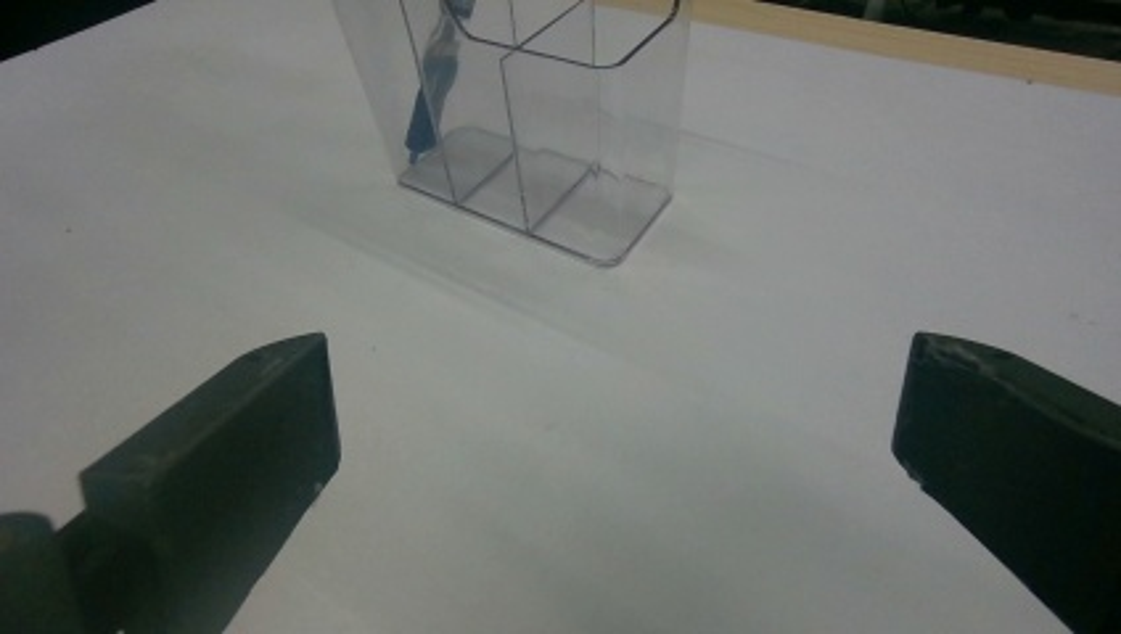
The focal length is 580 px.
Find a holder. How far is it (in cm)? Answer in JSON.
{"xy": [556, 120], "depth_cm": 19.6}
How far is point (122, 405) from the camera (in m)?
0.212
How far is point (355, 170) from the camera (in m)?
0.298
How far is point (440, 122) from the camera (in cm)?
23.2
